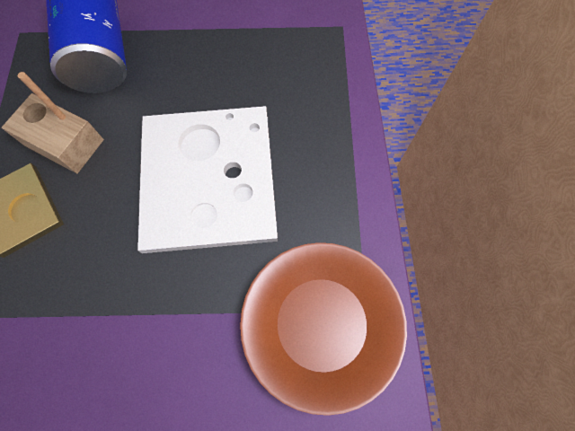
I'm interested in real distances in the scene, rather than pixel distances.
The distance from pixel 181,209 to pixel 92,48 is 19 cm.
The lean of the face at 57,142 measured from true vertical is 90°.
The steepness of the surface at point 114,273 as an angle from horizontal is 0°.
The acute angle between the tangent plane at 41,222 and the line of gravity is 90°.
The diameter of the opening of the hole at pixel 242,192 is 2 cm.
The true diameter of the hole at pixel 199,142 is 5 cm.
